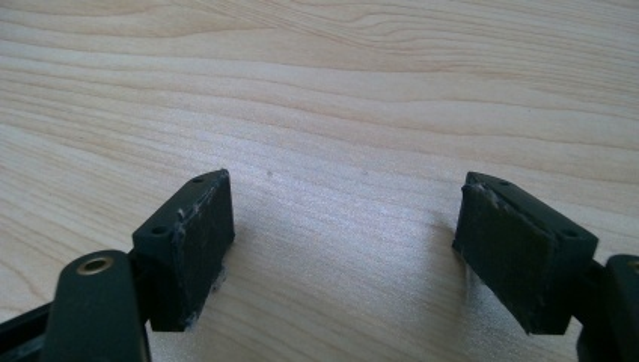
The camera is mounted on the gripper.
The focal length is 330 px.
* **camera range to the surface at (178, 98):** 130 millimeters.
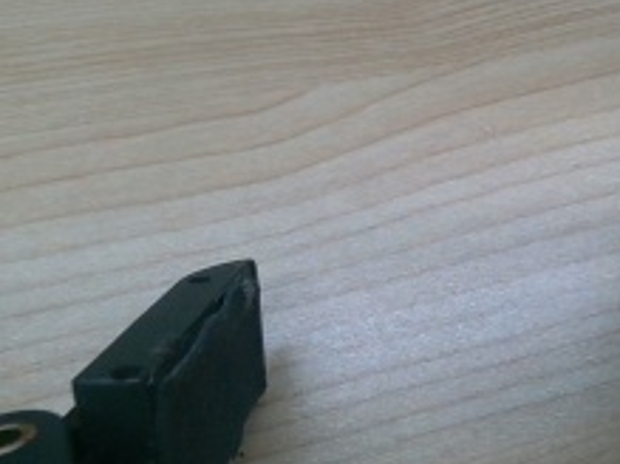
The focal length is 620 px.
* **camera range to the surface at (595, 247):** 111 millimeters.
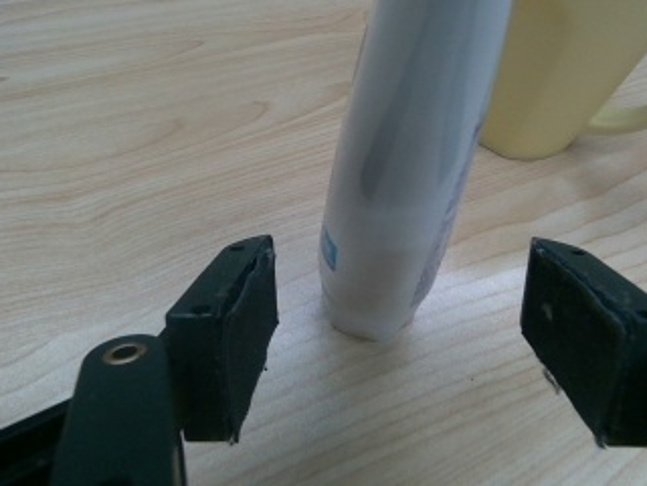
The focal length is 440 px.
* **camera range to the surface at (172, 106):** 225 millimeters.
